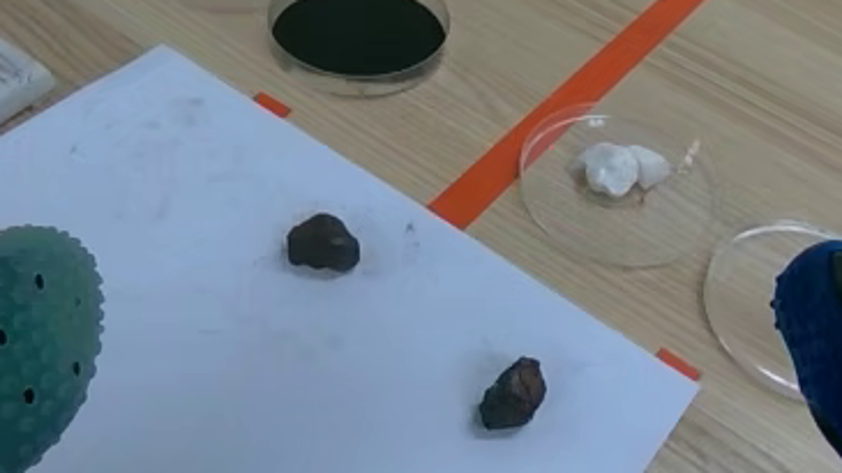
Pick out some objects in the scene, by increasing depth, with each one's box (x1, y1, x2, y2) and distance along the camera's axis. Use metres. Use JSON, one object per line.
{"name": "dark brown rock", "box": [478, 358, 547, 431], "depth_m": 0.319}
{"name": "dark brown rock", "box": [286, 212, 360, 272], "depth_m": 0.354}
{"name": "clear petri dish", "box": [704, 219, 840, 401], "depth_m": 0.387}
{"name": "clear petri dish", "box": [519, 108, 717, 268], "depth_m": 0.401}
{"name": "white rock", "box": [579, 143, 639, 198], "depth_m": 0.402}
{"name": "white rock", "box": [630, 145, 674, 192], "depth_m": 0.411}

